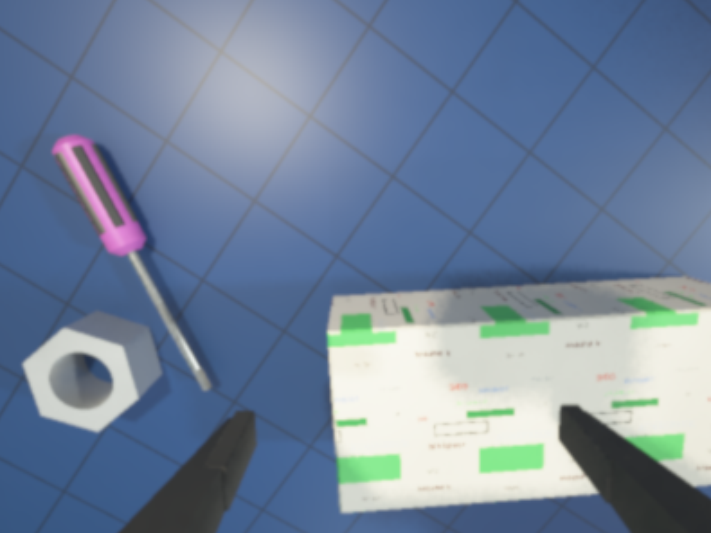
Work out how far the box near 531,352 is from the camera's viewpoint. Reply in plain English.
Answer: I'd estimate 0.136 m.
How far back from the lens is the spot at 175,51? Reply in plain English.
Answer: Somewhere near 0.152 m.
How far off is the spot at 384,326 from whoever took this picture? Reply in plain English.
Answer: Roughly 0.135 m from the viewpoint.
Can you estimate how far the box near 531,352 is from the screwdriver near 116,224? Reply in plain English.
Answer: It's about 0.159 m.
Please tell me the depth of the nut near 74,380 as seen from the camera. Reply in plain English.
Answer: 0.171 m from the camera.
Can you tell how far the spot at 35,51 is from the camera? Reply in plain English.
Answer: I'd say 0.151 m.
